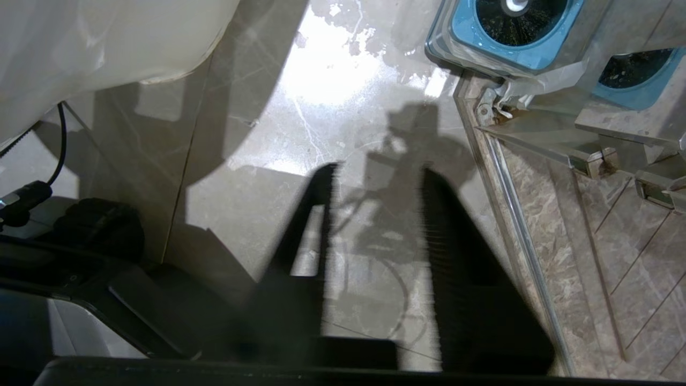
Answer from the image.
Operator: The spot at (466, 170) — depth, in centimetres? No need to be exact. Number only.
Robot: 51
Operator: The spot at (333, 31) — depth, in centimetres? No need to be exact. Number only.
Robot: 46
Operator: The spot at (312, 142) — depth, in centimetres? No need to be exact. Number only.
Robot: 51
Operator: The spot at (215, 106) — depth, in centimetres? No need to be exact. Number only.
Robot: 50
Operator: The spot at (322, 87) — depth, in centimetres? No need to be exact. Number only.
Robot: 48
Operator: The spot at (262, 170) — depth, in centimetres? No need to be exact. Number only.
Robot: 52
